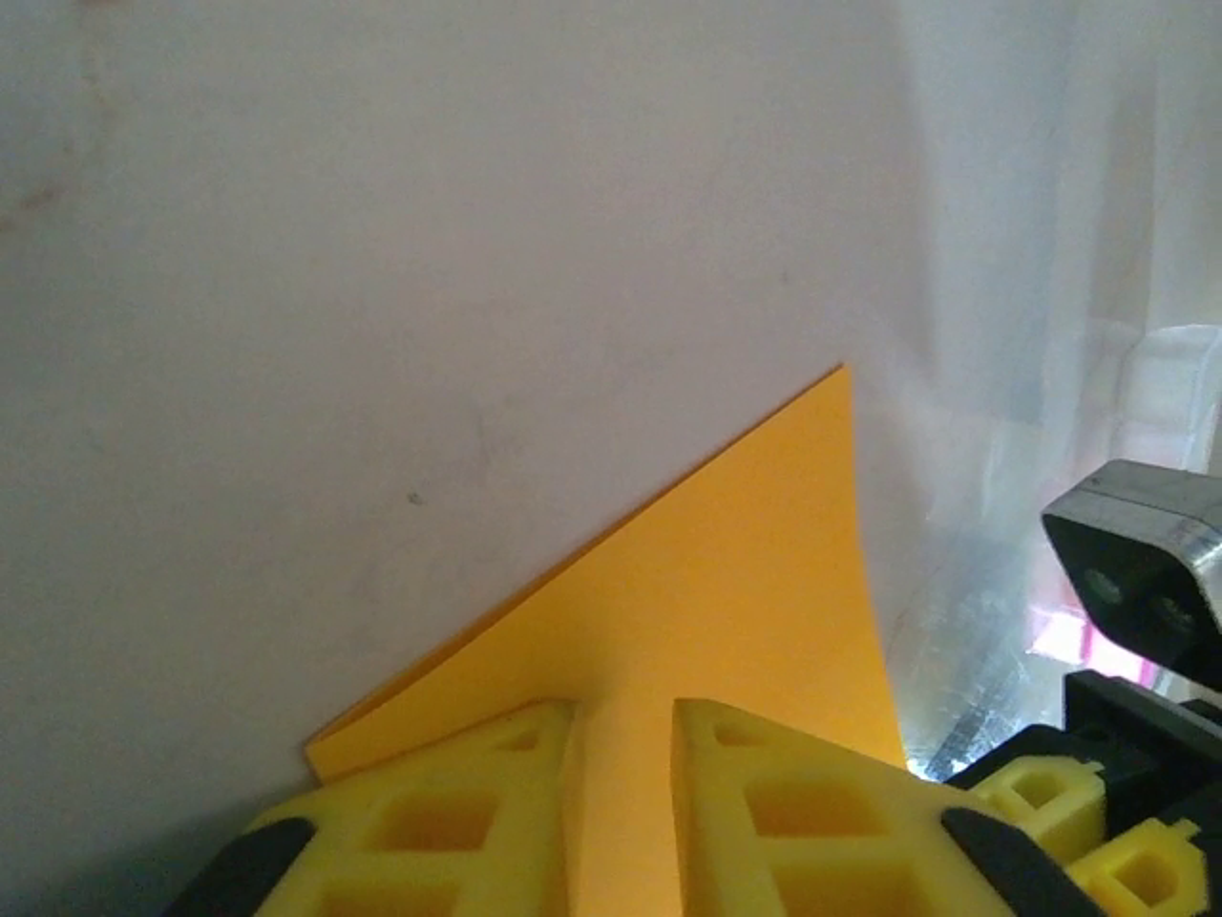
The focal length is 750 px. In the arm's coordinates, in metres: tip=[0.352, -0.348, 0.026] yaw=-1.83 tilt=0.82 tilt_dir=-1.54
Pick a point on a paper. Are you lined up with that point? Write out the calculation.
Paper: pixel (743, 553)
Going straight down, the gripper lands at: (592, 719)
Error right in the image ≈ 0.031 m
Error up in the image ≈ 0.015 m
Image right, in the arm's axes = (cos(yaw), sin(yaw)) = (cos(-1.83), sin(-1.83)) = (-0.256, -0.967)
Image up, in the arm's axes = (-sin(yaw), cos(yaw)) = (0.967, -0.256)
Move = error right · image right + error up · image up = 0.031 · (-0.256, -0.967) + 0.015 · (0.967, -0.256) = (0.007, -0.034) m
Goal = tip + move = (0.352, -0.348) + (0.007, -0.034) = (0.359, -0.382) m
Length of the move = √(0.007² + (-0.034)²) = 0.035 m
Lined up (within 0.02 m)? 0.035 ≥ 0.02, so no
